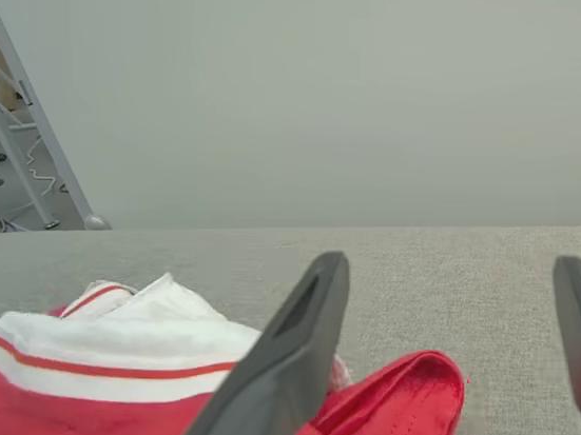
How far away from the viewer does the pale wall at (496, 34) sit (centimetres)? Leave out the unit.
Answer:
50
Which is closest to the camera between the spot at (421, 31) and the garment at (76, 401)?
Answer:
garment at (76, 401)
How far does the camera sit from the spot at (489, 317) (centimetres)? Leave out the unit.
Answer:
28
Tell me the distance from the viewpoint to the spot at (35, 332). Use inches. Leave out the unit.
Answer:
10
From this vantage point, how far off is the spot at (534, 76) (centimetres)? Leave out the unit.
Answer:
50
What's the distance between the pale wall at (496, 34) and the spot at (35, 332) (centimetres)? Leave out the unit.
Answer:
46
